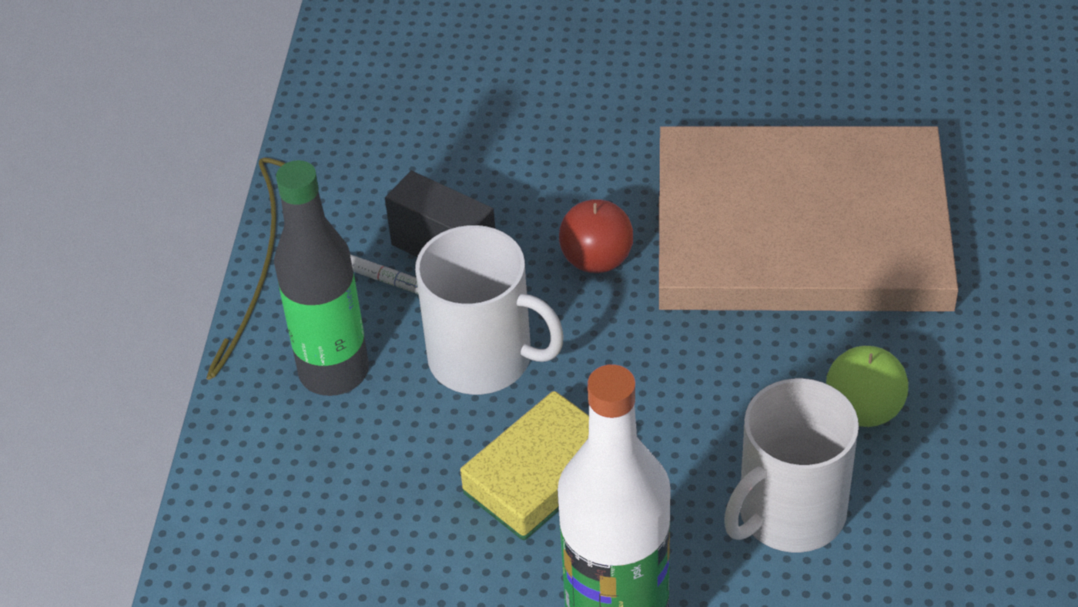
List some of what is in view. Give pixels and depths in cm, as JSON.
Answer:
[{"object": "sponge", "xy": [527, 465], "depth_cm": 154.3}]

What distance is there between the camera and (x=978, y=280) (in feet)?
5.549

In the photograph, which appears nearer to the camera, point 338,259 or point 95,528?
point 338,259

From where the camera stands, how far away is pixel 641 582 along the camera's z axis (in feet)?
4.478

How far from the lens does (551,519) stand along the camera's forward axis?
60.97 inches

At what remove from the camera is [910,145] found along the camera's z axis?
1758 mm

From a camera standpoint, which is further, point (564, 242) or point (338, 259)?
point (564, 242)

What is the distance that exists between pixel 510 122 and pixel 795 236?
1.012 ft

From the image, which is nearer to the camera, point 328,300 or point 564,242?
point 328,300

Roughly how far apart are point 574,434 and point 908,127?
454mm

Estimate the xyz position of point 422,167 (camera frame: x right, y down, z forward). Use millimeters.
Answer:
(-107, -124, 1808)

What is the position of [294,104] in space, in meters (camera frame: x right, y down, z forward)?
(-0.231, -0.188, 1.871)

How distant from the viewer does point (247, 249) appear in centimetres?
175.1

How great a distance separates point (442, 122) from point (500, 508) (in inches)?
18.11

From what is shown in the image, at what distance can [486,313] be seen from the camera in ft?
5.115

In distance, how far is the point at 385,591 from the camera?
1.512m

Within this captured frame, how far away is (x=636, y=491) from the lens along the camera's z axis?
1303mm

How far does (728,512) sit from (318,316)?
361mm
